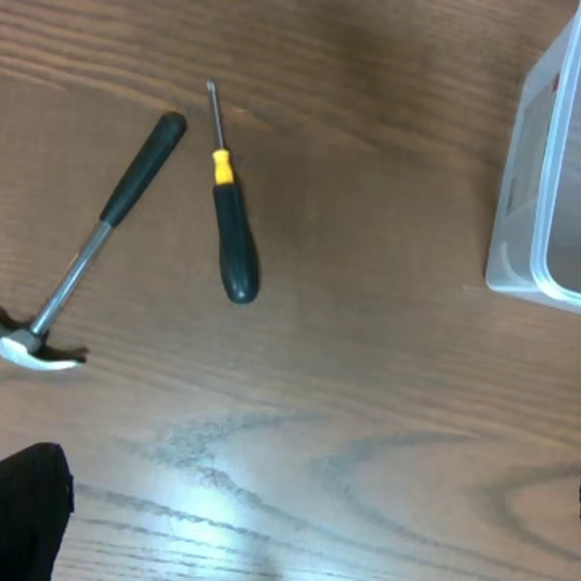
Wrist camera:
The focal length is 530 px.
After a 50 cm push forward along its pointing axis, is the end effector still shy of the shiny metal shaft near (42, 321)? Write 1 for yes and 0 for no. 0
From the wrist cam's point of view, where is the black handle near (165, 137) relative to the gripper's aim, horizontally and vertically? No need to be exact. left by 11 cm and up by 1 cm
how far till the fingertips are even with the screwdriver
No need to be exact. approximately 23 cm
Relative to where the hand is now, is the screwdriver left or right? left
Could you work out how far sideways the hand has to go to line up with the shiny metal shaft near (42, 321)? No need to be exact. left by 18 cm
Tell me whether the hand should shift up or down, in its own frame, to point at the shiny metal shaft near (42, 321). down
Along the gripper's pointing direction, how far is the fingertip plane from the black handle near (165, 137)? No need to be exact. approximately 28 cm
